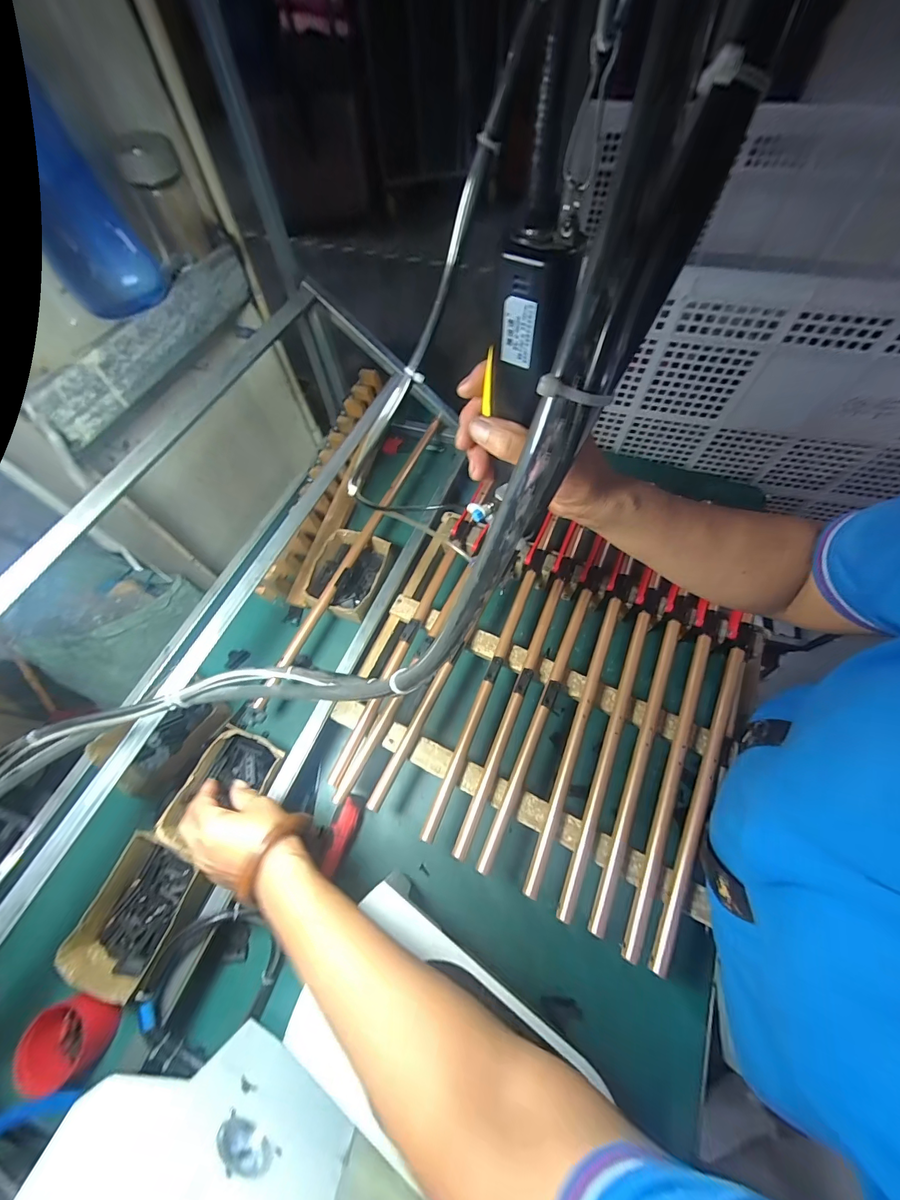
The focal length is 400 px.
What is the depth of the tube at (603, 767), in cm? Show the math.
Opposite edges: (646, 615), (563, 922)
Physical span: about 38.5 cm
Span in pixels = sqrt((646 - 563)^2 + (922 - 615)^2) = 318 px
Depth = focal length * physical span / span in pixels = 400 * 38.5 / 318 = 48.4 cm
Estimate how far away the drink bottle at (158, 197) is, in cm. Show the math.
Opposite edges: (134, 131), (193, 262)
Physical span: about 20.2 cm
Span in pixels = sqrt((193 - 134)^2 + (262 - 131)^2) = 144 px
Depth = focal length * physical span / span in pixels = 400 * 20.2 / 144 = 56.1 cm
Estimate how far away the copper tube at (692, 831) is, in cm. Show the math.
Opposite edges: (739, 647), (657, 974)
Physical span: about 38.9 cm
Span in pixels = sqrt((739 - 657)^2 + (974 - 647)^2) = 337 px
Depth = focal length * physical span / span in pixels = 400 * 38.9 / 337 = 46.2 cm
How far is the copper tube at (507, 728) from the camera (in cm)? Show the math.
Opposite edges: (562, 581), (459, 858)
Physical span: about 37.8 cm
Span in pixels = sqrt((562 - 459)^2 + (858 - 581)^2) = 296 px
Depth = focal length * physical span / span in pixels = 400 * 37.8 / 296 = 51.1 cm
